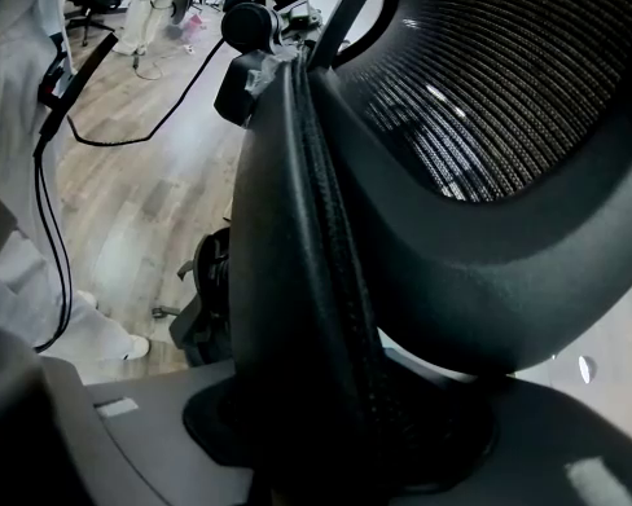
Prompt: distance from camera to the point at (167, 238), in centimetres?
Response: 90.7 centimetres.

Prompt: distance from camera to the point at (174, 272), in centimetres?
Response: 87.0 centimetres.

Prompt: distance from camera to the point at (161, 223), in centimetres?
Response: 91.0 centimetres.

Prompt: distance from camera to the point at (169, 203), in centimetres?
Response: 97.5 centimetres.

